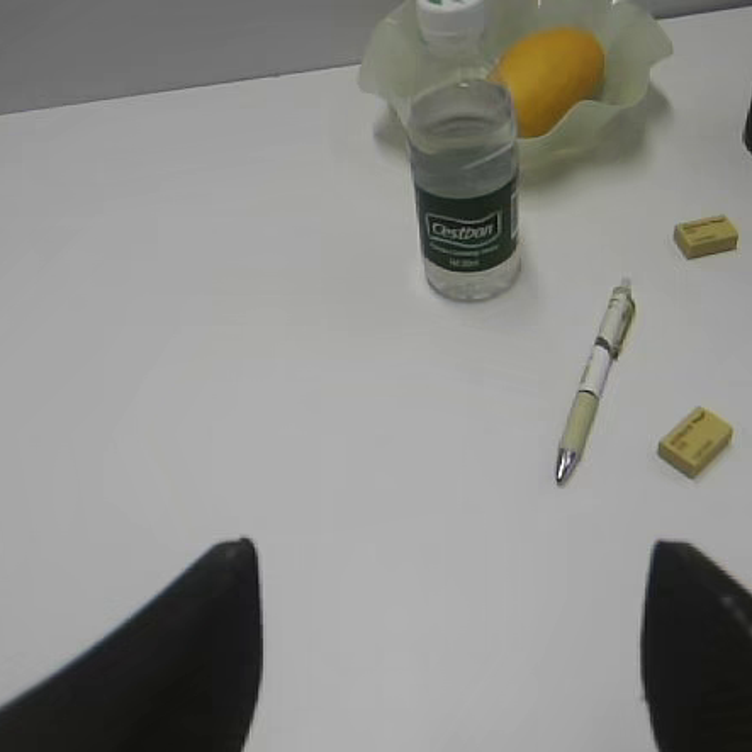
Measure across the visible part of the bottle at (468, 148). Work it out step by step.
Actual span ~ 5.5 cm
Edges: (409, 152), (516, 146)
Span in the image = sqrt((516 - 409)**2 + (152 - 146)**2) = 107 px
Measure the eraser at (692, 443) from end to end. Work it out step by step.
Actual span ~ 3.3 cm
Edges: (672, 464), (719, 417)
Span in the image = sqrt((719 - 672)**2 + (464 - 417)**2) = 66 px
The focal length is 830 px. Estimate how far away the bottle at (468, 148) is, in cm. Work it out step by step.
Depth = focal length * actual span / span in the image = 830 * 5.5 / 107 = 42.7 cm
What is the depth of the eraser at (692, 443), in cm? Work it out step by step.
Depth = focal length * actual span / span in the image = 830 * 3.3 / 66 = 41.5 cm
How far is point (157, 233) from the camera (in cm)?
54.9
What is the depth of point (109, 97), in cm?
66.3
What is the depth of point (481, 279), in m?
0.474
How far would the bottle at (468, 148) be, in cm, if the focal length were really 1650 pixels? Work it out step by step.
Depth = focal length * actual span / span in the image = 1650 * 5.5 / 107 = 84.8 cm
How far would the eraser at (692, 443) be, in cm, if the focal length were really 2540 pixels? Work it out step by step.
Depth = focal length * actual span / span in the image = 2540 * 3.3 / 66 = 127.0 cm
